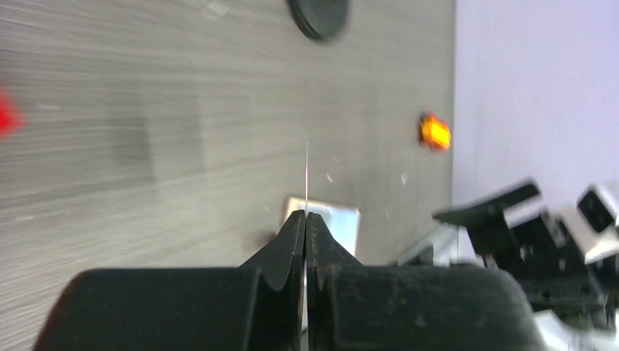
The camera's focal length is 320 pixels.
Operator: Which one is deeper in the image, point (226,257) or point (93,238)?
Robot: point (226,257)
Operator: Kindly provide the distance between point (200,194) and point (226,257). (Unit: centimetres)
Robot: 7.2
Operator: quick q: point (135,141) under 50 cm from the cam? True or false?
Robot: true
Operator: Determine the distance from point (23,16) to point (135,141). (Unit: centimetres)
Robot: 9.7
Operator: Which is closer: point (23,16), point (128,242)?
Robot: point (23,16)
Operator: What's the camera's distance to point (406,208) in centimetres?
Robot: 62.6
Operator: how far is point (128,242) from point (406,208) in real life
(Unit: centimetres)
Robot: 50.6
